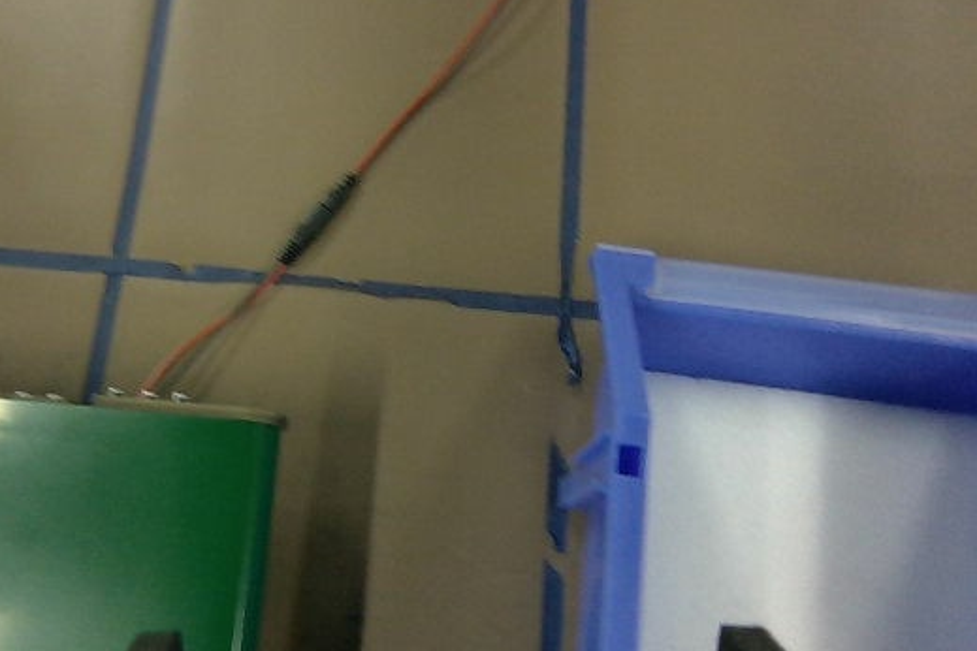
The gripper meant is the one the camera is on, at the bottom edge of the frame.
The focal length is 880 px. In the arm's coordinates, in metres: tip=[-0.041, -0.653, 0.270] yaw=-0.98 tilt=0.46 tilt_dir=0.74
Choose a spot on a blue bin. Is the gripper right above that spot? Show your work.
Blue bin: pixel (817, 523)
Going straight down, the gripper lands at: (457, 649)
Offset right in the picture ≈ 0.161 m
Offset up in the picture ≈ 0.048 m
Picture right, in the arm's axes = (cos(yaw), sin(yaw)) = (cos(-0.98), sin(-0.98)) = (0.557, -0.830)
Picture up, in the arm's axes = (-sin(yaw), cos(yaw)) = (0.830, 0.557)
Move = offset right × picture right + offset up × picture up = 0.161 × (0.557, -0.830) + 0.048 × (0.830, 0.557) = (0.130, -0.107) m
Goal = tip + move = (-0.041, -0.653) + (0.130, -0.107) = (0.089, -0.760) m
Distance to move = √(0.130² + (-0.107)²) = 0.168 m
Lined up (within 0.02 m)? 0.168 ≥ 0.02, so no
